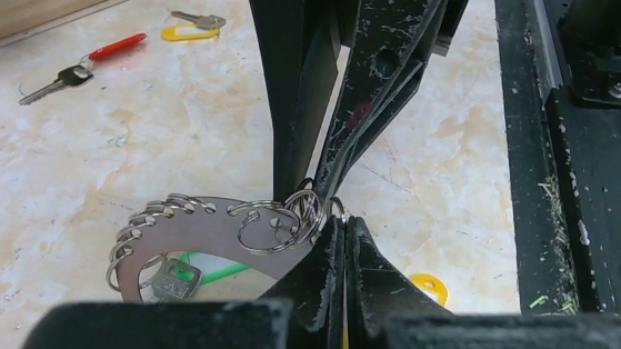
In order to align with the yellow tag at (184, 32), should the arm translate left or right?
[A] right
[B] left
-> [B] left
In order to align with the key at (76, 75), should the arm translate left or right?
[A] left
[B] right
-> [A] left
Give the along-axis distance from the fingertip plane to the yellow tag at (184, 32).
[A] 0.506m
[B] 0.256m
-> [B] 0.256m
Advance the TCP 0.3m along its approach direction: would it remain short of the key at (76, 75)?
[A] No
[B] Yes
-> [A] No
